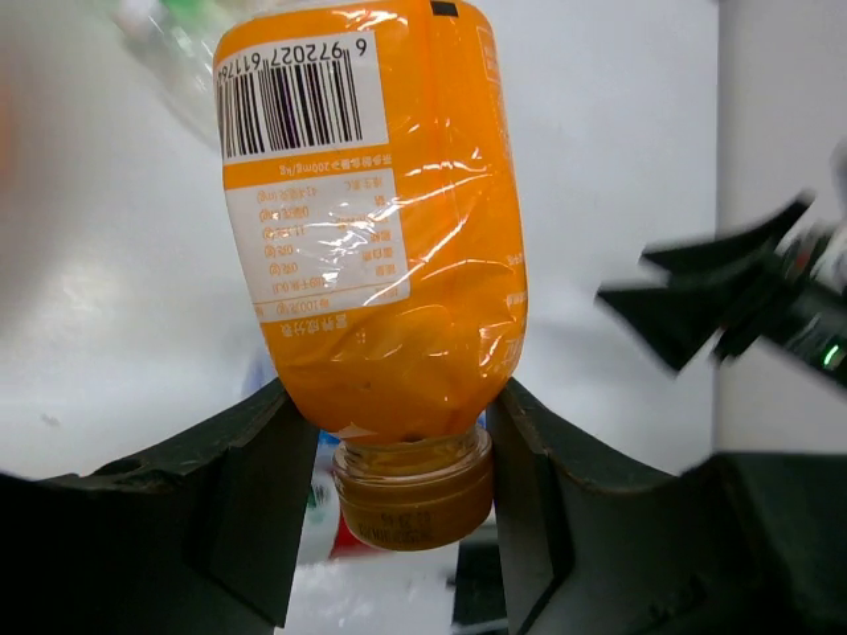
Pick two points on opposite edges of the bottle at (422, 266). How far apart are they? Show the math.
True size: about 5.1 cm
Endpoints: (250, 292), (524, 252)
Size in the image = sqrt((524 - 250)^2 + (292 - 252)^2) = 277 px
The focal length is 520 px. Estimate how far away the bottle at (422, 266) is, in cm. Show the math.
Distance = focal length * true size / size in the image = 520 * 5.1 / 277 = 9.6 cm
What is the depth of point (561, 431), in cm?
9.6
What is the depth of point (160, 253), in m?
0.359
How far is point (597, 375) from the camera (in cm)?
56.2
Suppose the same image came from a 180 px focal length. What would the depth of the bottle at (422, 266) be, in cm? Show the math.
Distance = focal length * true size / size in the image = 180 * 5.1 / 277 = 3.3 cm
